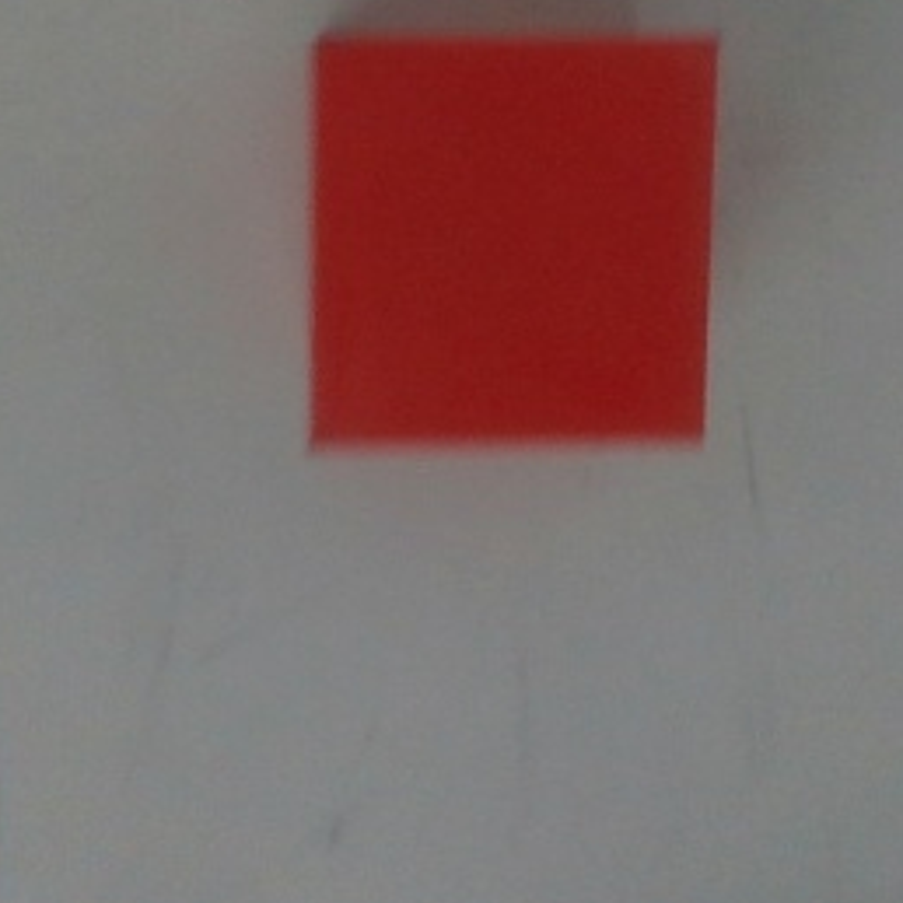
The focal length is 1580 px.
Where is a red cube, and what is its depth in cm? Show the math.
Location: (512, 152)
Endpoints: (510, 438), (515, 39)
Span in pixels = sqrt((515 - 510)^2 + (438 - 39)^2) = 399 px
Physical span: about 4.9 cm
Depth = focal length * physical span / span in pixels = 1580 * 4.9 / 399 = 19.4 cm
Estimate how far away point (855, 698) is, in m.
0.25
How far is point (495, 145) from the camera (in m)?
0.19
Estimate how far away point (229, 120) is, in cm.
23.2
